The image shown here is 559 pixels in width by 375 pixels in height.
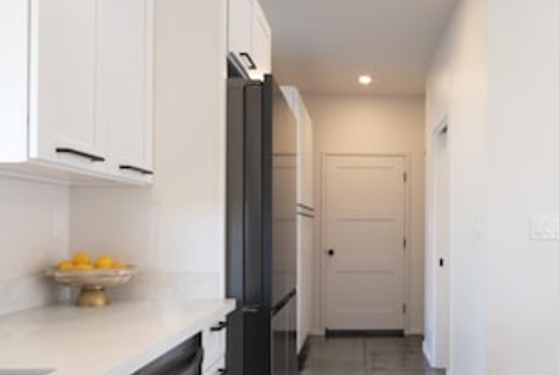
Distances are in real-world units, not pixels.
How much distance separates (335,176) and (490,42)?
3.29 metres

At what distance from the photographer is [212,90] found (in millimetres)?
2184

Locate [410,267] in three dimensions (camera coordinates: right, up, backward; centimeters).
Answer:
(139, -85, -553)

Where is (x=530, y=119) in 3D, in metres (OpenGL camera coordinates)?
(1.20, 0.33, -2.43)

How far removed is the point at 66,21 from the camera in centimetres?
165

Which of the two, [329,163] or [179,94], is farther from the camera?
[329,163]

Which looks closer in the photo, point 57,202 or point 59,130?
point 59,130

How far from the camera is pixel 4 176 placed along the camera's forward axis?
6.31 feet

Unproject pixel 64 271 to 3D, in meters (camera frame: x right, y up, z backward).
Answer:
(-0.68, -0.29, -1.98)

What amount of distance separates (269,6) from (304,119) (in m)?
1.31

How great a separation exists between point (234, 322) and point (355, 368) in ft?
7.98

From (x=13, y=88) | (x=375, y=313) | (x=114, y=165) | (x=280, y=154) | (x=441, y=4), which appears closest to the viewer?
(x=13, y=88)

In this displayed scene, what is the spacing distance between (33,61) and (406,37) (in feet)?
10.1

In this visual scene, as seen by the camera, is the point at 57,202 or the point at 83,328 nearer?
the point at 83,328

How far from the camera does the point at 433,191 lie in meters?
4.44

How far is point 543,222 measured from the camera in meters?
2.39

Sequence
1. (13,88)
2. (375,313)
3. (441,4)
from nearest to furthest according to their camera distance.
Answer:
1. (13,88)
2. (441,4)
3. (375,313)

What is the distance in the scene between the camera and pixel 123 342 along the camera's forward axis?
1.39 m

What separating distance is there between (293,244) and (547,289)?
4.19ft

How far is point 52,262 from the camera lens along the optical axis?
2.16m

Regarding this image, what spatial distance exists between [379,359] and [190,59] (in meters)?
3.23

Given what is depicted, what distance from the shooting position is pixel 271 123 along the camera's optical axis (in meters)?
2.17

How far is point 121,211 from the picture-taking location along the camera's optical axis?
2.22 metres
